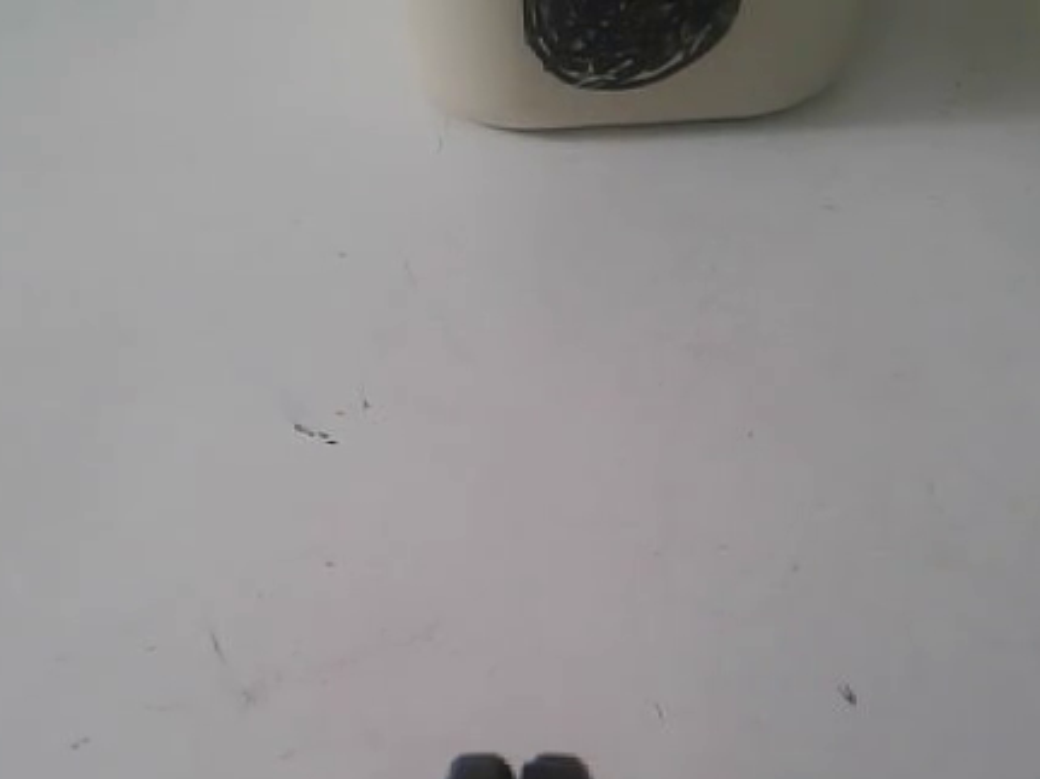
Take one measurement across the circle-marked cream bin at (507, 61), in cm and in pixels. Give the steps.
Actual span ≈ 14.2 cm
Edges: (421, 63), (840, 63)
Span in the image = 840 - 421 = 419 px
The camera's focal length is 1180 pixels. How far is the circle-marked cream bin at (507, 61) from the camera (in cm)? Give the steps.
Distance from the camera = focal length * actual span / span in the image = 1180 * 14.2 / 419 = 40.0 cm
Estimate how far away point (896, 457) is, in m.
0.300
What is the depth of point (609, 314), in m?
0.343
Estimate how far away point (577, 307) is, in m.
0.346
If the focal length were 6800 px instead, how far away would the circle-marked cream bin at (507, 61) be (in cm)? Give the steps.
Distance from the camera = focal length * actual span / span in the image = 6800 * 14.2 / 419 = 230.5 cm
